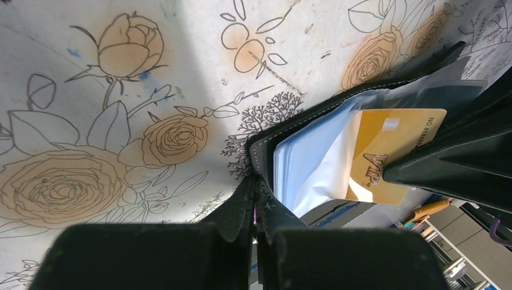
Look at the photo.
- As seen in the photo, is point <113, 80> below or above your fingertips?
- above
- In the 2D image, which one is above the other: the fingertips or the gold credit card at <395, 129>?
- the gold credit card at <395, 129>
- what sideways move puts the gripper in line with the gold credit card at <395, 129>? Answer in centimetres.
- 8.6 centimetres to the right
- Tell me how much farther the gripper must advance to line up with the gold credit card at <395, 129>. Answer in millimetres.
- 27 millimetres
